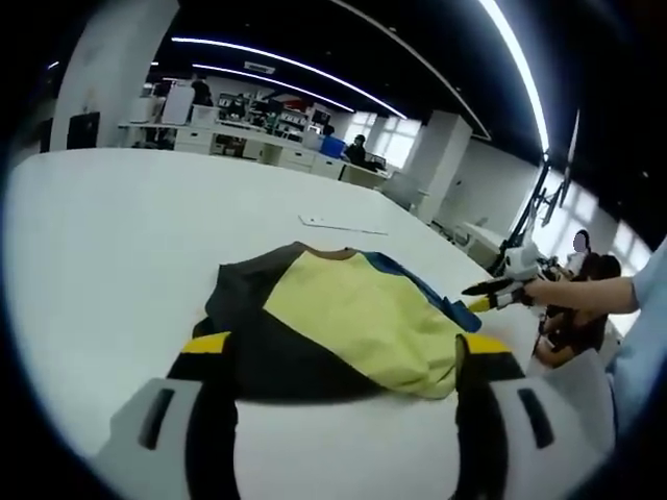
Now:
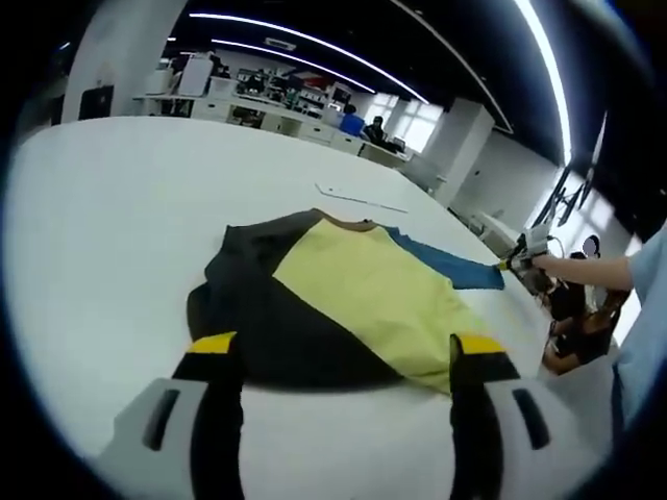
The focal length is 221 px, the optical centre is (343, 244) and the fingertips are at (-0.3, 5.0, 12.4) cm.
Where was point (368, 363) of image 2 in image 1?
[350, 379]
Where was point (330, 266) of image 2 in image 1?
[314, 295]
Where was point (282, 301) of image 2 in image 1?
[272, 330]
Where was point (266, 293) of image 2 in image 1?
[258, 323]
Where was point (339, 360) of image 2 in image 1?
[324, 376]
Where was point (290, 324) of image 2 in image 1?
[280, 348]
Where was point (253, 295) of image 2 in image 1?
[247, 325]
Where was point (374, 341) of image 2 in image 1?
[355, 358]
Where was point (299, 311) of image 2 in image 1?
[287, 338]
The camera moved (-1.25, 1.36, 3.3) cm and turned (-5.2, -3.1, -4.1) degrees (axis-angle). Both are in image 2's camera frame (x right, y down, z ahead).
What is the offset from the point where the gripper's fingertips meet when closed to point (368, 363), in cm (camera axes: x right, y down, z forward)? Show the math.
Match in image 1: (350, 379)
Lens distortion: too large to triangulate
Depth: about 16.9 cm
Right of the camera: about 2.1 cm
Down from the camera: about 10.3 cm
Offset = (right, down, depth) - fingertips = (2.1, 10.3, 16.9) - (-0.3, 5.0, 12.4) = (2.4, 5.3, 4.5) cm
Between the fingers? no
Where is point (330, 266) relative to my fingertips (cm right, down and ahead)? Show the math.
Match in image 1: (314, 295)
Lens distortion: small
With the camera's turn undone = (314, 295) rotated by (5.2, 3.1, 4.1) degrees = (324, 272)
Disparity in x = 324 - 330 = -6 px, too small to triangulate
Depth: about 27.4 cm
Right of the camera = (x - centre x) * depth / focal length = (330 - 343) * 27.4 / 221 = -1.6 cm
Down from the camera = (y - centre y) * depth / focal length = (266 - 244) * 27.4 / 221 = 2.7 cm
Offset = (right, down, depth) - fingertips = (-1.6, 2.7, 27.4) - (-0.3, 5.0, 12.4) = (-1.3, -2.3, 15.0) cm
Between the fingers? no
